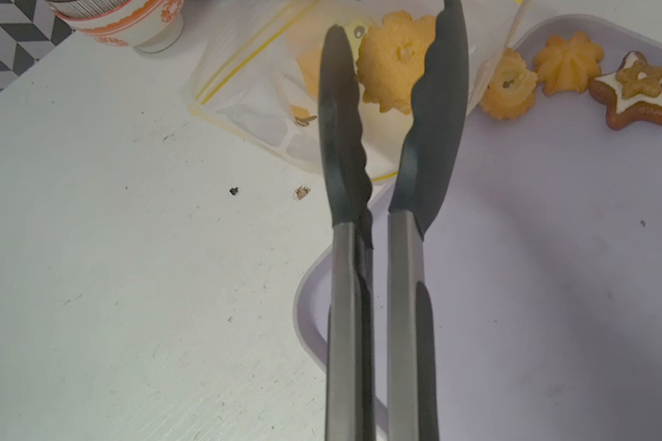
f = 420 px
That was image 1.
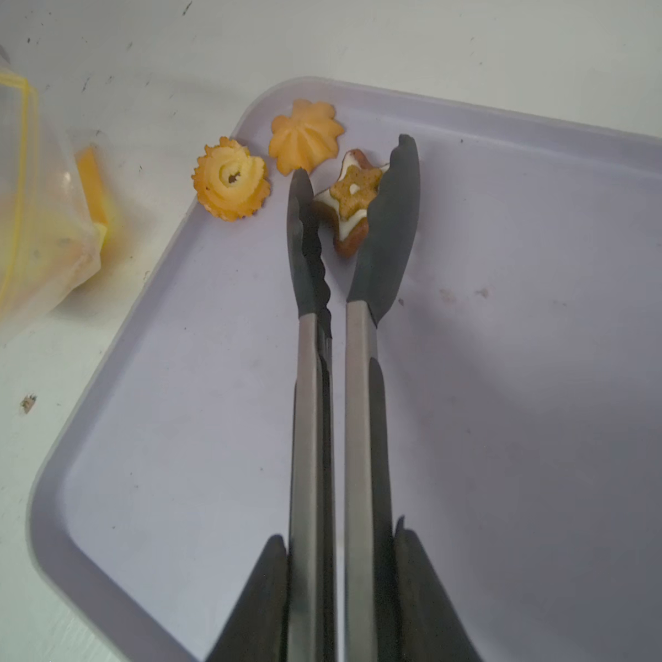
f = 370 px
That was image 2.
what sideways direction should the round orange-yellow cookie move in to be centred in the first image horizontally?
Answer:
left
